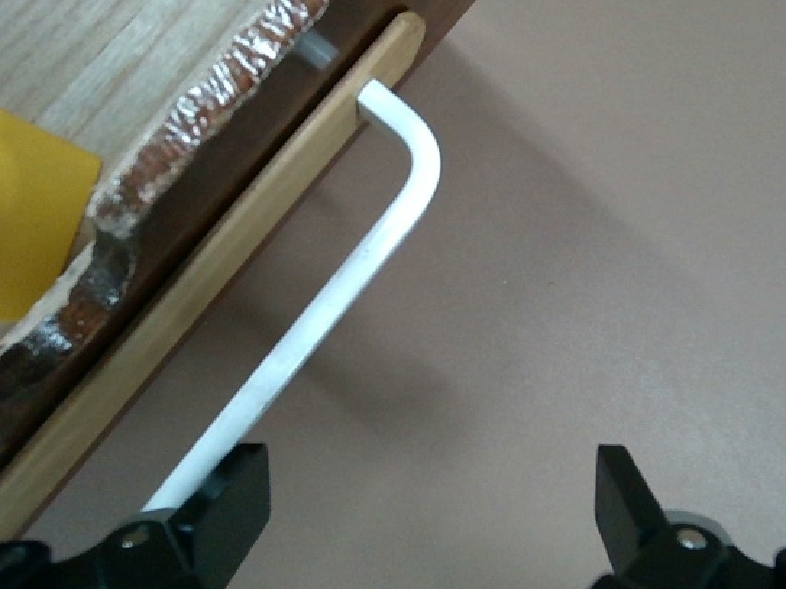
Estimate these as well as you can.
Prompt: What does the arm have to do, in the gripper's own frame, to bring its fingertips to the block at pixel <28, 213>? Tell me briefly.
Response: It's 14.0 cm left, 7.6 cm up and 3.3 cm forward.

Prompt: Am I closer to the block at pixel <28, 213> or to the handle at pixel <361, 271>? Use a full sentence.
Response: From the fingertips, the nearer of the block at pixel <28, 213> and the handle at pixel <361, 271> is the handle.

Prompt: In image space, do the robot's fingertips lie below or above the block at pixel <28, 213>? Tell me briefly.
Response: The robot's fingertips appear below the block at pixel <28, 213> in the picture.

